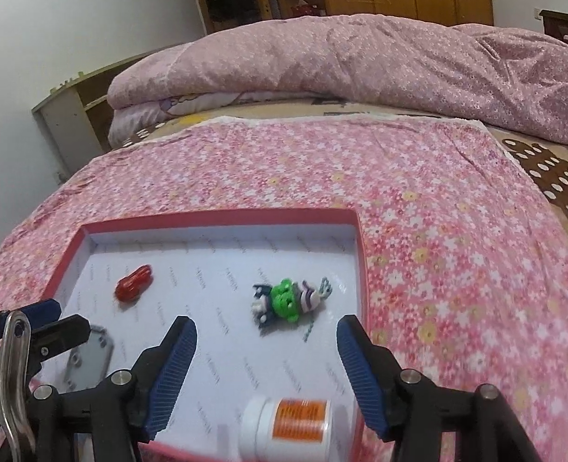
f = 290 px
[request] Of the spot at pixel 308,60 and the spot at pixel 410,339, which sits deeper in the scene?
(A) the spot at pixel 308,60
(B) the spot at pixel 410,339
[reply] (A) the spot at pixel 308,60
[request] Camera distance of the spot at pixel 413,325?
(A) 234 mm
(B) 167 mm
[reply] (B) 167 mm
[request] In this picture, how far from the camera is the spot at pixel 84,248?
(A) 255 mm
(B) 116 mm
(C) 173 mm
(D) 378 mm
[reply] (A) 255 mm
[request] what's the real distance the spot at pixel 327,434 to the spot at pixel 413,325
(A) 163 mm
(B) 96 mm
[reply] (B) 96 mm
